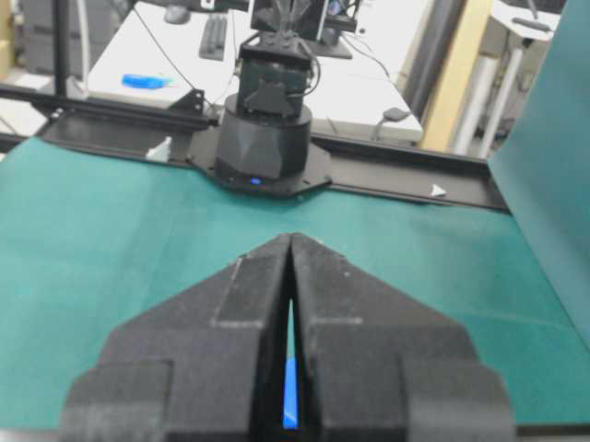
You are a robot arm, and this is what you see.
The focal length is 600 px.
Query: What's the camera's distance to the surface at column 27, row 58? Use a full sentence.
Result: The range from the camera to the surface at column 27, row 58 is 276.0 centimetres.
Query: What's the depth of the surface at column 582, row 391 in this frame? Use a full sentence.
Result: The surface at column 582, row 391 appears at a camera distance of 54.8 centimetres.
Query: Any idea how far the surface at column 27, row 58 is from the surface at column 277, row 78? Use a full sentence.
Result: Between the surface at column 27, row 58 and the surface at column 277, row 78, the distance is 247.8 centimetres.
Query: the surface at column 378, row 134 vs the surface at column 565, row 162, which is further away
Use a full sentence.
Result: Of the surface at column 378, row 134 and the surface at column 565, row 162, the more remote from the camera is the surface at column 378, row 134.
